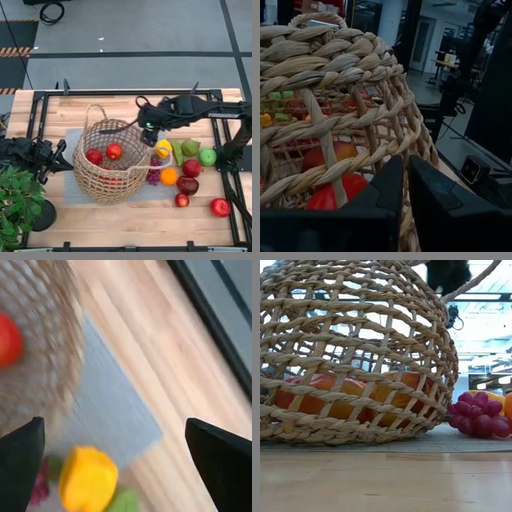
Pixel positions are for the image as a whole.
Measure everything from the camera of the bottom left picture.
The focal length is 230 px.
How far apart sideways are the gripper tips and the lemon near (87, 477), and in what direction? I need it in centimeters. 2.4 to the left
how far do the fingers have to go forward to get to the lemon near (87, 477)
I need it in centimeters. Number only. 12.7
